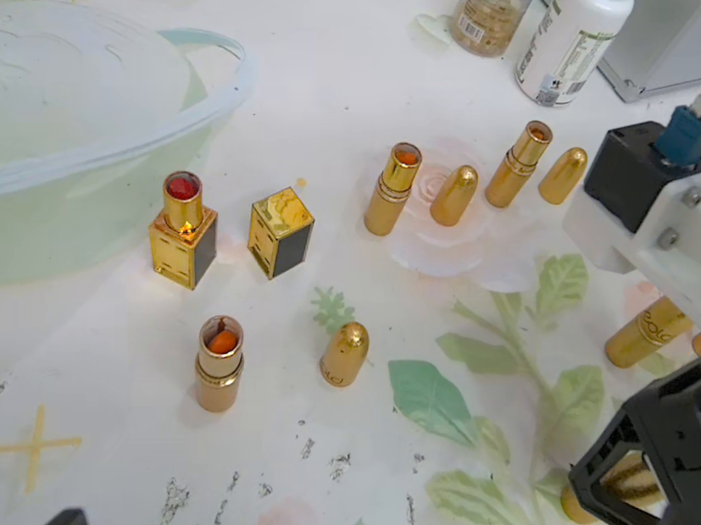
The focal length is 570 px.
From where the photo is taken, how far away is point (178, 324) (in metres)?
0.286

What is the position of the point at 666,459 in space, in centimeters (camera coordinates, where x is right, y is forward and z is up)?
(9.9, 17.8, -5.7)

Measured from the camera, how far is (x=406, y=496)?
0.267m

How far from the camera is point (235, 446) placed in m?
0.263

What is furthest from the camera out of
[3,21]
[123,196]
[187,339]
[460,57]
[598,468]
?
[460,57]

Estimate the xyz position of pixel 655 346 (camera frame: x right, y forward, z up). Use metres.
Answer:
(0.162, 0.299, -0.041)

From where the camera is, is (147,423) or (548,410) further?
(548,410)

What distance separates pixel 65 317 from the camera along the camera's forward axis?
0.277 meters

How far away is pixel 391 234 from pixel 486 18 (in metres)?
0.191

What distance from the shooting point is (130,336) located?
27.9cm

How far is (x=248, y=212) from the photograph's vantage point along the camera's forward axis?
325mm

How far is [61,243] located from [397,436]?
189 millimetres

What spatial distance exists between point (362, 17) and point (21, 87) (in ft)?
0.779

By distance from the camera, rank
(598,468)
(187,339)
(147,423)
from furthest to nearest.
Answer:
1. (187,339)
2. (147,423)
3. (598,468)

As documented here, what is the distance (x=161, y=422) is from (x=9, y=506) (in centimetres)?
6.0

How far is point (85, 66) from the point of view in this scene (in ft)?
1.157

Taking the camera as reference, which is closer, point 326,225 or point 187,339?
point 187,339

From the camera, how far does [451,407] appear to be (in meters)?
0.292

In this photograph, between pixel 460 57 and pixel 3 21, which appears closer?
pixel 3 21

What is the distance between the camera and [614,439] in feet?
0.707

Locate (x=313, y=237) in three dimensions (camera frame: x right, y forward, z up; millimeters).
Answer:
(-21, 327, 14)

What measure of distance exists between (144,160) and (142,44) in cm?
9.3
